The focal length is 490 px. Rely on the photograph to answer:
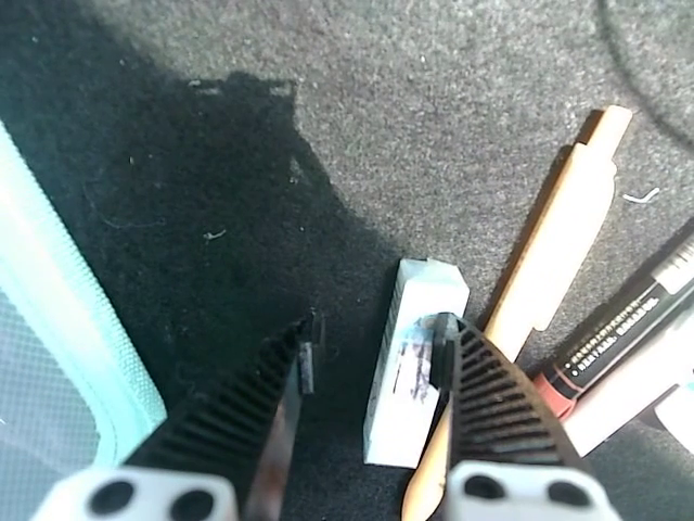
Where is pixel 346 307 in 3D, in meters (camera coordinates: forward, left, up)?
(0.144, -0.001, -0.016)

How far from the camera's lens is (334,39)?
11.5cm

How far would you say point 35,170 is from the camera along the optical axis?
0.429 feet

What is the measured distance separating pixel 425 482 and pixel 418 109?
0.401 feet

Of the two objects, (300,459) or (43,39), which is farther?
(300,459)

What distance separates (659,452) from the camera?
162 millimetres

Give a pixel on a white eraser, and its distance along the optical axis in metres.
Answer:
[402, 390], 0.148 metres

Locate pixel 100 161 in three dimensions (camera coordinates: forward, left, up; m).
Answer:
(0.129, 0.063, 0.024)

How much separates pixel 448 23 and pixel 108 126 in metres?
0.087

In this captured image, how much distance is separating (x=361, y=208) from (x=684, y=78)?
0.082 metres

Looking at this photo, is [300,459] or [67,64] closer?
[67,64]

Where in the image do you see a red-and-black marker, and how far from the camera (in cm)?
(619, 345), 14.4 cm

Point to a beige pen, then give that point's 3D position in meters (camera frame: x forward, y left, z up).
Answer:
[566, 229], at (0.130, -0.059, 0.006)

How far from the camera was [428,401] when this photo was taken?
150 mm

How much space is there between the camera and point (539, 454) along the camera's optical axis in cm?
7.7

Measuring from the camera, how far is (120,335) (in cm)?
14.8

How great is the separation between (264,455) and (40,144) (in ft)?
0.320

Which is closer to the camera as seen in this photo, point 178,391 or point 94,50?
point 94,50

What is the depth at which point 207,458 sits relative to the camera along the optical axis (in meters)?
0.091

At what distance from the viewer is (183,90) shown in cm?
12.1
